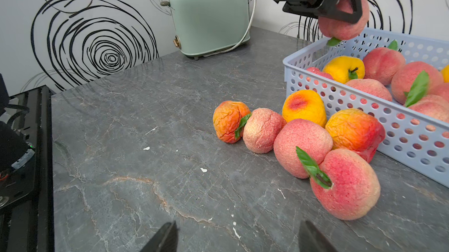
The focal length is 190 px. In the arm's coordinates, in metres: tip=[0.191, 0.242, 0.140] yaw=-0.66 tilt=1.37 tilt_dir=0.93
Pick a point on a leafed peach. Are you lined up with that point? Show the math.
Leafed peach: pixel (344, 185)
Spot straight below the gripper: below the image
Gap right in the image ≈ 0.098 m
Gap up in the image ≈ 0.070 m
Image right, in the arm's axes = (cos(yaw), sin(yaw)) = (cos(-0.66), sin(-0.66)) = (0.790, -0.613)
Image up, in the arm's axes = (-sin(yaw), cos(yaw)) = (0.613, 0.790)
Move = gap right · image right + gap up · image up = 0.098 · (0.790, -0.613) + 0.070 · (0.613, 0.790) = (0.120, -0.005) m
Target = tip + move = (0.191, 0.242) + (0.120, -0.005) = (0.311, 0.237) m
Distance to move = √(0.120² + (-0.005)²) = 0.120 m
Lined up (within 0.02 m)? 0.120 ≥ 0.02, so no
